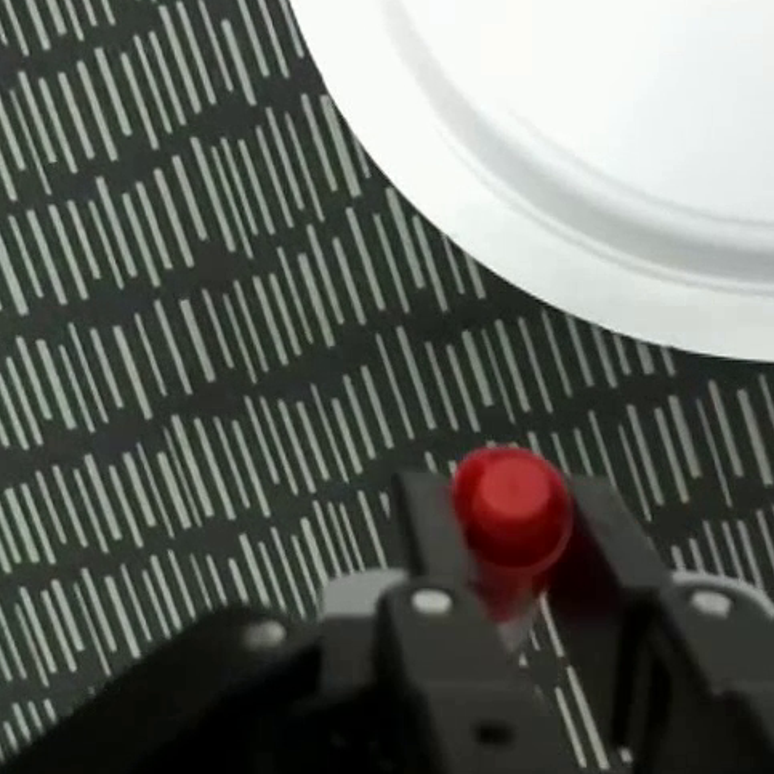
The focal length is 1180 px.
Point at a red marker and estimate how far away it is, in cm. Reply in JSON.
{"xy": [513, 507], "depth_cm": 15.4}
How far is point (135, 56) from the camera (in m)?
0.311
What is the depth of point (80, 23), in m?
0.312
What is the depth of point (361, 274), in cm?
31.1
